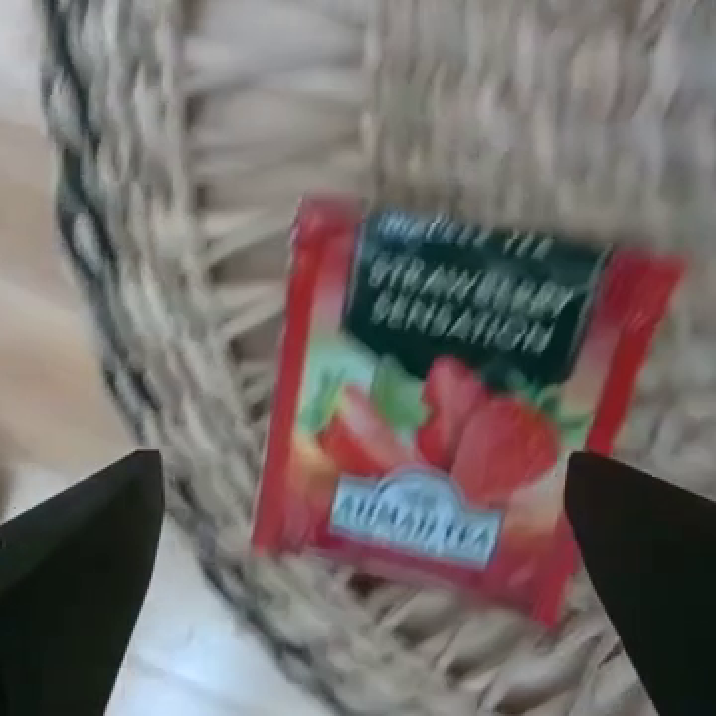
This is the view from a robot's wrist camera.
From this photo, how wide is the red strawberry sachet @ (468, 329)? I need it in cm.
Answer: I'd estimate 6.3 centimetres.
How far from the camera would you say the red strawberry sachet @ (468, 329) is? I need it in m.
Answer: Close to 0.116 metres.
